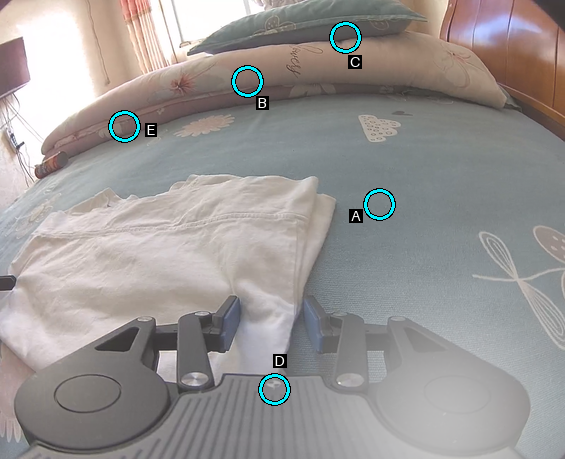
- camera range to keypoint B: 23.7 in
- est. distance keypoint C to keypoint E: 31.0 in
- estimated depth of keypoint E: 30.7 in
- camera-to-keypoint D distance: 2.1 in
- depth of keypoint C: 21.1 in
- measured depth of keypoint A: 8.7 in
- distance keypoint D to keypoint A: 8.1 in
